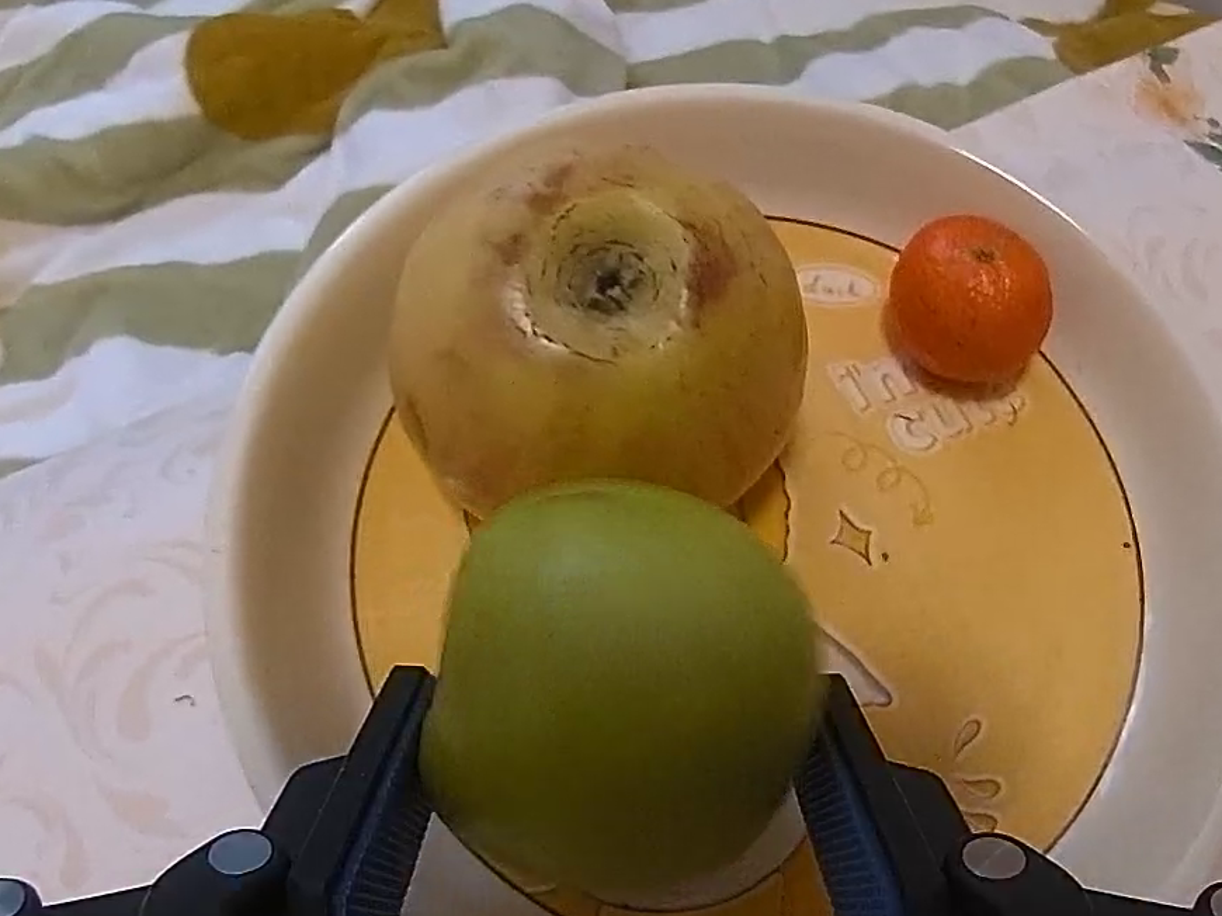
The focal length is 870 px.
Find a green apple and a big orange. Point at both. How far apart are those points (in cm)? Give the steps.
Green apple: at (629, 677), depth ≈ 8.4 cm
Big orange: at (974, 304), depth ≈ 16.3 cm
Offset in the image plane ≈ 8.9 cm
Depth offset = 16.3 - 8.4 = 7.9 cm
Straight-line distance = √(offset in the image plane² + depth offset²) = √(8.9² + 7.9²) = 11.9 cm
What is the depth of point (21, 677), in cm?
15.4
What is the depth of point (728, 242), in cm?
12.6
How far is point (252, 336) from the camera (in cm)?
40.4
